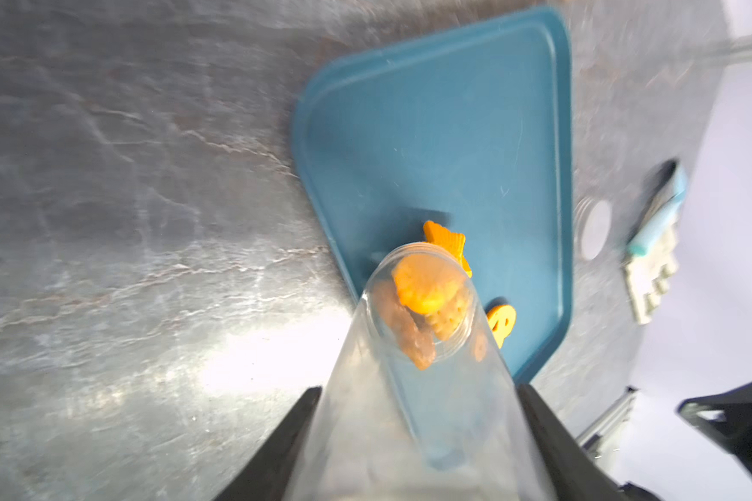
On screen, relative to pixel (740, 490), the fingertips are higher.
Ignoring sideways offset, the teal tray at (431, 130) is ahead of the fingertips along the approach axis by 11.7 cm.
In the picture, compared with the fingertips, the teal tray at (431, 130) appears higher.
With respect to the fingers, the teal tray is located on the right.
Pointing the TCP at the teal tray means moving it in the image up.
